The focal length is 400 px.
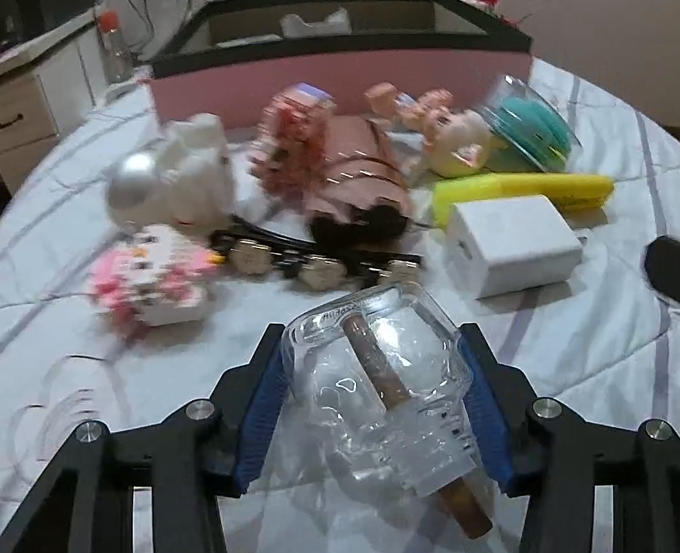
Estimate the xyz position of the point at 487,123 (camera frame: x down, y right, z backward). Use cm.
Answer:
(-8.4, 8.2, -19.7)

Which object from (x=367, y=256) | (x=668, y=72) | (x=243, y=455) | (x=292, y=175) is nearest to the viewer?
(x=243, y=455)

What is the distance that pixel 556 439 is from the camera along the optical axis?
0.063 metres

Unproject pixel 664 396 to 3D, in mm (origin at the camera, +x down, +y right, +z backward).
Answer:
(52, 124, -109)

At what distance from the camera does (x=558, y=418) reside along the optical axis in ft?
0.223

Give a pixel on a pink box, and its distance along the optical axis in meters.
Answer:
(340, 91), 0.248 meters

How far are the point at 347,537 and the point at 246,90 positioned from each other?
0.827 ft

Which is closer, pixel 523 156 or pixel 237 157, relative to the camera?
pixel 523 156

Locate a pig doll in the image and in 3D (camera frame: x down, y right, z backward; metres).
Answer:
[449, 130], at (-0.076, 0.058, -0.192)

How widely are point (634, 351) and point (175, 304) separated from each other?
0.181 meters

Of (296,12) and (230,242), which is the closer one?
(230,242)

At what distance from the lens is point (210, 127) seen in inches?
6.43

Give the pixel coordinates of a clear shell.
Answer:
(533, 127)

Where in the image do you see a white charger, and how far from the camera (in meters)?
[513, 245], 0.145 meters

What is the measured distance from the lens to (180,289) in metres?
0.139

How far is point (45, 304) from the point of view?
6.05 inches

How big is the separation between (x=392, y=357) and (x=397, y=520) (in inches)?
1.97

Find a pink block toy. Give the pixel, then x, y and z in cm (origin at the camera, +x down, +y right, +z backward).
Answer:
(148, 284), at (0.4, -7.0, -13.3)

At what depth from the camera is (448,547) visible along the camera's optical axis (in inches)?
3.59

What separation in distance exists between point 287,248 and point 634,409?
0.152 meters

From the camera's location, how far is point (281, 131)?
177 mm

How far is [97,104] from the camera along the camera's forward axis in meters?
0.994

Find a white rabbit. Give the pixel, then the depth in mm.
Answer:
(174, 181), 152 mm
